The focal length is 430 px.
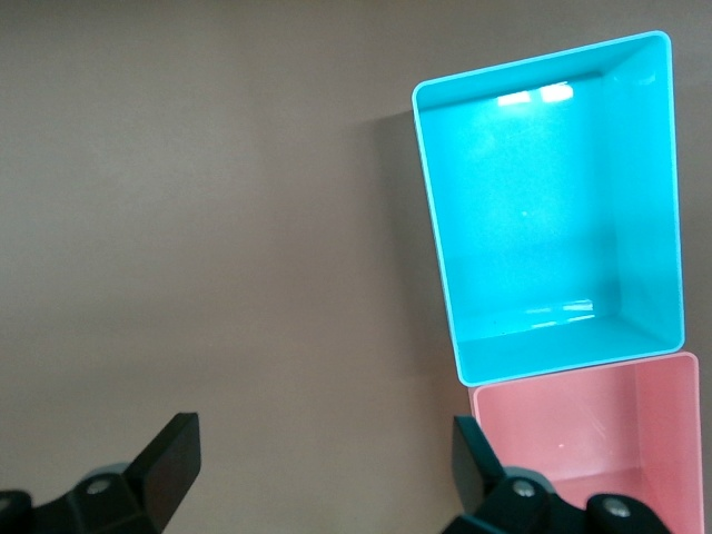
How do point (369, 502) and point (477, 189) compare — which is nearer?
point (477, 189)

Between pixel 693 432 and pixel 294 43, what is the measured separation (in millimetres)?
635

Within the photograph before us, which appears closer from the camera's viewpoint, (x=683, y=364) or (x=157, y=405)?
(x=683, y=364)

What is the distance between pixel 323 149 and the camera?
20.38 inches

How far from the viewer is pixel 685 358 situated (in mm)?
470

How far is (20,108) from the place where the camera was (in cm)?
52.0

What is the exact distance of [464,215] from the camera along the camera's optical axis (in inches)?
20.88

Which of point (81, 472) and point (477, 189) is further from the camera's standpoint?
point (81, 472)

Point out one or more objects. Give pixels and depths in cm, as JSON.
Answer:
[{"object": "blue bin", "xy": [535, 213], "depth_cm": 52.7}, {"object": "pink-red bin", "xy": [600, 433], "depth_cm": 58.0}]

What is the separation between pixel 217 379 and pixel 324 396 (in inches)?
5.76

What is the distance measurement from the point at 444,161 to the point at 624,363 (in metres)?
0.300

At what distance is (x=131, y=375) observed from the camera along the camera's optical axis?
0.584 m

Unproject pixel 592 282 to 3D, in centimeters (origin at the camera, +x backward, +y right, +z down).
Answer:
(-54.3, 29.6, 1.7)

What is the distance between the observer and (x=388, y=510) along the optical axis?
613 mm

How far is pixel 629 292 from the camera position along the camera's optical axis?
1.716 ft

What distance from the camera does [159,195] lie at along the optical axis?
1.755ft

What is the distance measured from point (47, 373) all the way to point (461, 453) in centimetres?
65.1

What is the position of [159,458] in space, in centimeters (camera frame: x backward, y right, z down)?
(-12.0, -5.6, 5.3)
